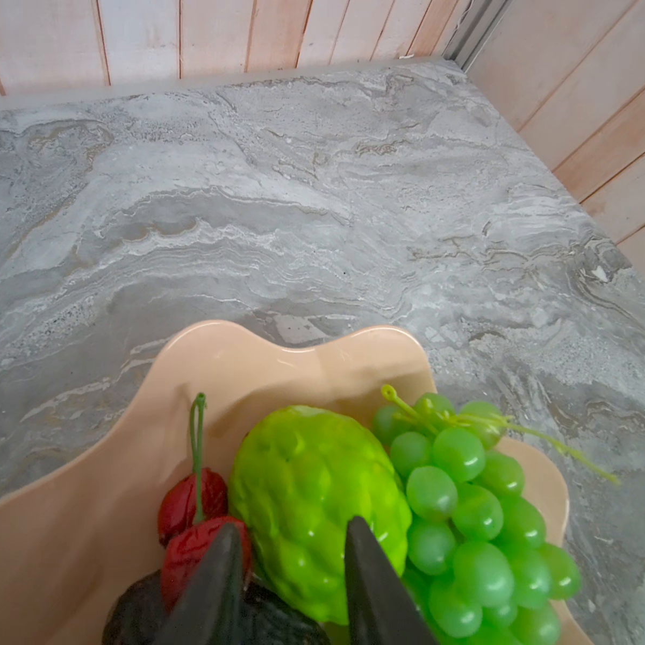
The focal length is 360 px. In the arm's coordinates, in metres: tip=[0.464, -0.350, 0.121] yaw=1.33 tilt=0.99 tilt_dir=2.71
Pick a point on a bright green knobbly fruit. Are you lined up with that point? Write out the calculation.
Bright green knobbly fruit: at (311, 475)
Spot straight below the gripper: (260, 543)
Offset right in the picture ≈ 0.015 m
Offset up in the picture ≈ 0.019 m
Picture right, in the arm's axes = (cos(yaw), sin(yaw)) = (cos(1.33), sin(1.33)) = (0.238, 0.971)
Picture up, in the arm's axes = (-sin(yaw), cos(yaw)) = (-0.971, 0.238)
Move = offset right × picture right + offset up × picture up = 0.015 × (0.238, 0.971) + 0.019 × (-0.971, 0.238) = (-0.015, 0.019) m
New position = tip + move = (0.464, -0.350) + (-0.015, 0.019) = (0.449, -0.331) m
Length of the move = √((-0.015)² + 0.019²) = 0.024 m
Lined up (within 0.02 m)? 0.024 ≥ 0.02, so no
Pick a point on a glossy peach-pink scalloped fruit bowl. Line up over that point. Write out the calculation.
Glossy peach-pink scalloped fruit bowl: at (28, 579)
Spot straight below the gripper: (260, 543)
Offset right in the picture ≈ -0.070 m
Offset up in the picture ≈ -0.008 m
Picture right, in the arm's axes = (cos(yaw), sin(yaw)) = (cos(1.33), sin(1.33)) = (0.238, 0.971)
Picture up, in the arm's axes = (-sin(yaw), cos(yaw)) = (-0.971, 0.238)
Move = offset right × picture right + offset up × picture up = -0.070 × (0.238, 0.971) + (-0.008) × (-0.971, 0.238) = (-0.009, -0.070) m
New position = tip + move = (0.464, -0.350) + (-0.009, -0.070) = (0.455, -0.420) m
Length of the move = √((-0.009)² + (-0.070)²) = 0.071 m
Lined up before moving (within 0.02 m)? 0.071 ≥ 0.02, so no
